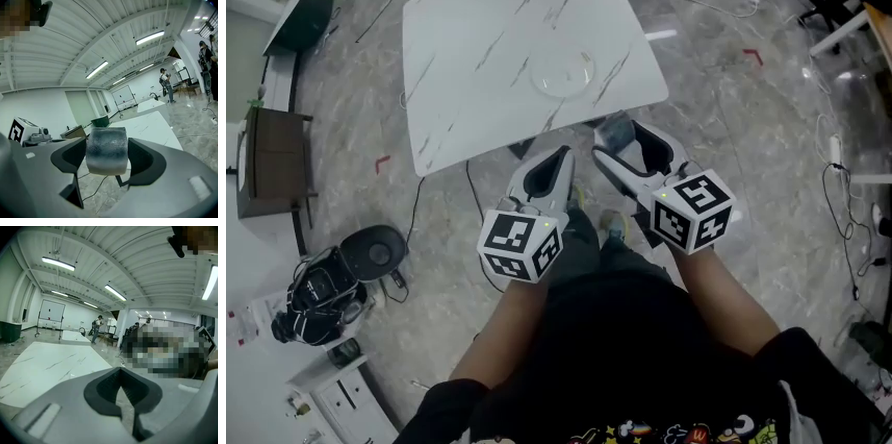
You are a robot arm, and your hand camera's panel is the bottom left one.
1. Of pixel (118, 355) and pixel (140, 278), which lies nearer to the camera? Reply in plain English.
Pixel (140, 278) sits closer.
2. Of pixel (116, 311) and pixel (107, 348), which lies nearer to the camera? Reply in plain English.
Pixel (107, 348) sits closer.
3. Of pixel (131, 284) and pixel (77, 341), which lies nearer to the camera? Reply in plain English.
Pixel (77, 341) sits closer.
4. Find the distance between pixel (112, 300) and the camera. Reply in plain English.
Maybe 3.61 m.
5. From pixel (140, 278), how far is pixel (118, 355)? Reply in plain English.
roughly 3.03 m
